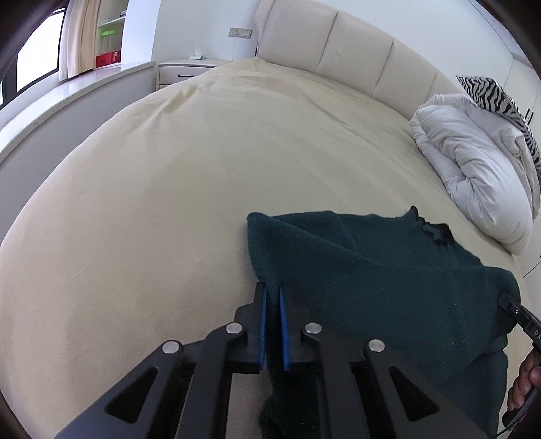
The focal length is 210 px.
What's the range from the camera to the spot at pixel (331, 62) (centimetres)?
roughly 101.7 centimetres
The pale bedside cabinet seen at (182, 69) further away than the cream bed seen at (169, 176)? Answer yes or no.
yes
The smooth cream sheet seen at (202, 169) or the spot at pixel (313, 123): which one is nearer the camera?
the smooth cream sheet seen at (202, 169)
